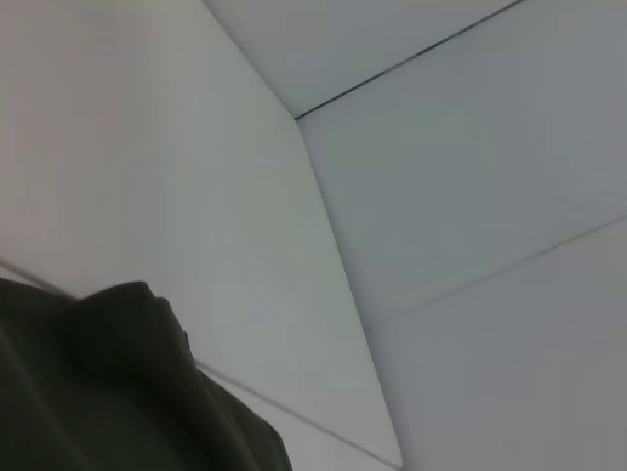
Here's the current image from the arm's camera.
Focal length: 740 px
The camera depth at the surface at <130, 101> is 61 cm.
Looking through the camera, the surface at <529, 79> is about 103 cm away.
The surface at <585, 60> and the surface at <383, 182> are 32 cm apart.
